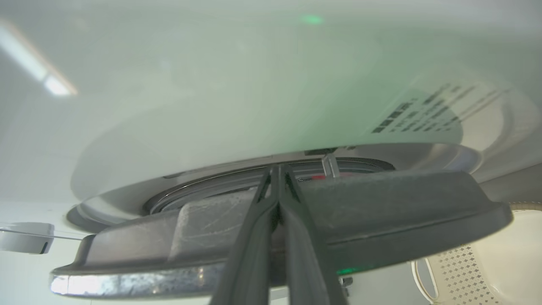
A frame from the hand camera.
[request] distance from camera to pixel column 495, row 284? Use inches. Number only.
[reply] 13.9
